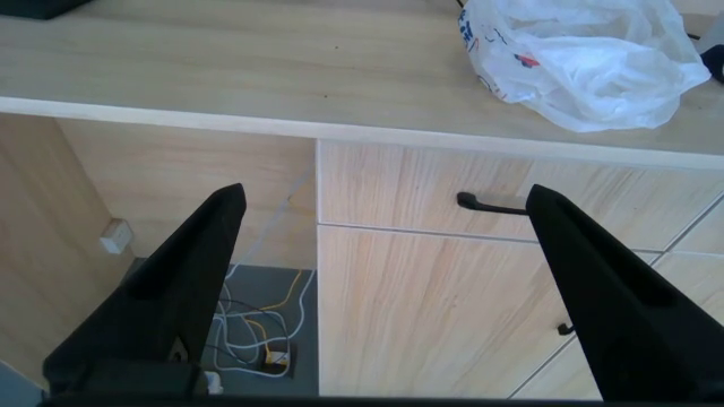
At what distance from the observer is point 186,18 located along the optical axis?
536mm

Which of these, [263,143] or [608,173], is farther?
[263,143]

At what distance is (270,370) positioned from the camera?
3.654 ft

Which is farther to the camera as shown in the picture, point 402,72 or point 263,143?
point 263,143

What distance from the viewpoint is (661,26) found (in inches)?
17.86

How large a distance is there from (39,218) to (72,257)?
17.7 centimetres

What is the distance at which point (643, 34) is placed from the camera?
47.3cm

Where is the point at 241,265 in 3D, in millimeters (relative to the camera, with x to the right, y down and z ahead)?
(-430, 190, 1331)

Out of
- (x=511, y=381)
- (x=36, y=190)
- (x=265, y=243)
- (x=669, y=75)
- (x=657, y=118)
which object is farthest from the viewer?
(x=265, y=243)

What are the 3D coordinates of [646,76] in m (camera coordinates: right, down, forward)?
(0.269, -0.129, 0.351)

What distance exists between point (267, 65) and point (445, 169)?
245 millimetres

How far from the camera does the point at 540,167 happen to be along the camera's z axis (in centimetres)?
39.5

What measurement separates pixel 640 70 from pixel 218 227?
1.349 ft

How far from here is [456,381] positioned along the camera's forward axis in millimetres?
816

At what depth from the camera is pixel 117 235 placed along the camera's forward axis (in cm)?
118.9

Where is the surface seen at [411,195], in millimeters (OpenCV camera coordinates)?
(56, -19, 428)

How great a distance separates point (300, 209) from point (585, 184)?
843 millimetres

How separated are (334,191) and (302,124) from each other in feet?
0.298

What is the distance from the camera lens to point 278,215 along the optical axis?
115.5 cm

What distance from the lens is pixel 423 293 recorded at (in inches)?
22.53

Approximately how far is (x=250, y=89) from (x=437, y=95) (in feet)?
0.679

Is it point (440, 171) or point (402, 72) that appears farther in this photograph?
point (402, 72)

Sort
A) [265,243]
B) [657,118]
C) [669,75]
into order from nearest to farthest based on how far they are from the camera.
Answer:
[669,75] < [657,118] < [265,243]
